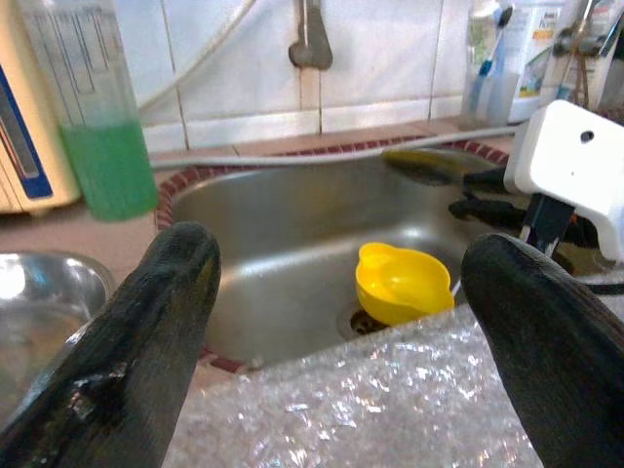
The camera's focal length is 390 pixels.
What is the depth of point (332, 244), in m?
0.562
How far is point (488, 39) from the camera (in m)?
0.498
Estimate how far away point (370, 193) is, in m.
0.554
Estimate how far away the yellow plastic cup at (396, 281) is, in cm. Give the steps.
Actual span: about 10.9 cm
Edge pixels: (356, 288), (450, 274)
Span in pixels = sqrt((450 - 356)^2 + (288 - 274)^2) = 95 px
Distance from the camera = focal length * actual span / span in pixels = 390 * 10.9 / 95 = 44.7 cm
